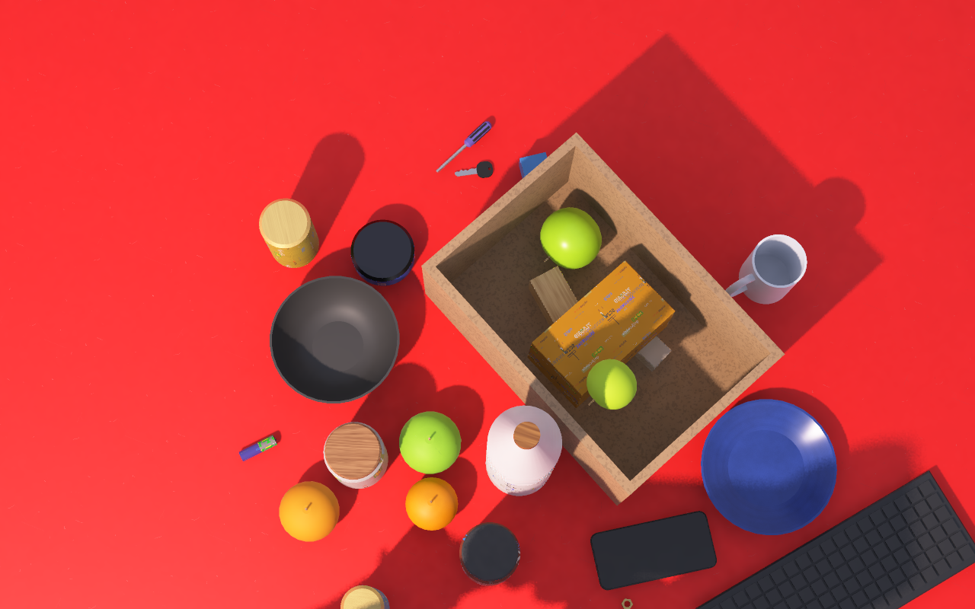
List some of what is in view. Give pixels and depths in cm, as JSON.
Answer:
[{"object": "key", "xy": [477, 170], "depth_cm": 216.4}, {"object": "jar", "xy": [356, 455], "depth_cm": 197.2}]

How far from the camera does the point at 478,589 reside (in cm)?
205.7

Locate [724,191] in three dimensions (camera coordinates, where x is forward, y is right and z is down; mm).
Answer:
(2165, 324, -154)

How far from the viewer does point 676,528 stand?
2.066 m

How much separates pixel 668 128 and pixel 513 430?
57.8 cm

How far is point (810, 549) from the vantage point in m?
2.057

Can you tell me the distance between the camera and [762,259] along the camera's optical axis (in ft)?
7.030

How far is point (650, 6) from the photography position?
2.218 metres

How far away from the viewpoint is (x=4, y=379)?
82.88 inches

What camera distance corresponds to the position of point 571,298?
6.828ft

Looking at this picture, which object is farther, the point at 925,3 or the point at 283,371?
the point at 925,3

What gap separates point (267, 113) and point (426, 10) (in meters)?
0.264

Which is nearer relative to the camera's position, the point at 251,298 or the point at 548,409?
the point at 548,409

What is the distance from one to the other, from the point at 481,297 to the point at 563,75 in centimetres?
33.4

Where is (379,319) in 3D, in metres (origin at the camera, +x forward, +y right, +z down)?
(2.102, -0.143, 0.020)

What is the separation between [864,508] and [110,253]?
1057 millimetres

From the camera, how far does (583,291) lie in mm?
2133
